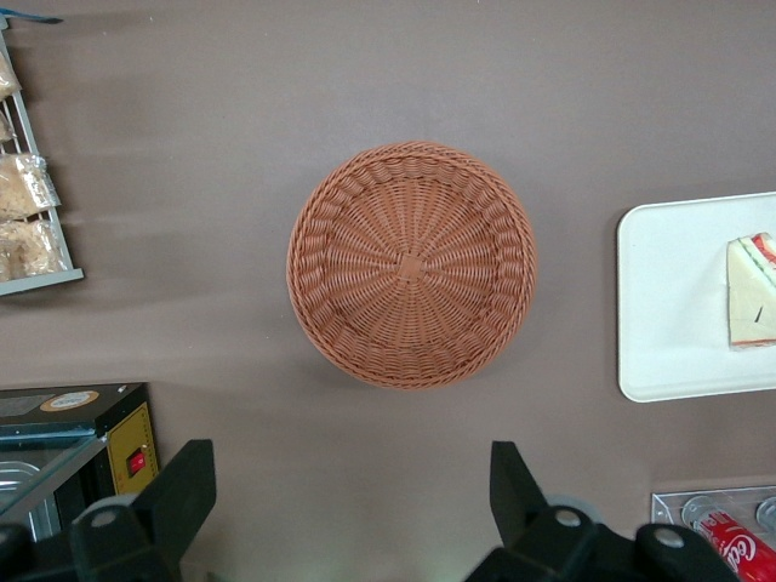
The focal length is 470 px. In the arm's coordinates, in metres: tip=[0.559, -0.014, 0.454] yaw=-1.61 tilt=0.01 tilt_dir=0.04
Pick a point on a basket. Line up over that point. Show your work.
Basket: pixel (411, 266)
Going straight down, the gripper lands at: (380, 283)
Offset right in the image ≈ 0.040 m
Offset up in the image ≈ 0.023 m
Image right, in the arm's axes = (cos(yaw), sin(yaw)) = (cos(-1.61), sin(-1.61)) = (-0.039, -0.999)
Image up, in the arm's axes = (-sin(yaw), cos(yaw)) = (0.999, -0.039)
Move = offset right × image right + offset up × image up = 0.040 × (-0.039, -0.999) + 0.023 × (0.999, -0.039) = (0.021, -0.041) m
New position = tip + move = (0.559, -0.014) + (0.021, -0.041) = (0.580, -0.055) m
Length of the move = √(0.021² + (-0.041)²) = 0.046 m
Lined up to begin with (within 0.02 m)? 0.046 ≥ 0.02, so no
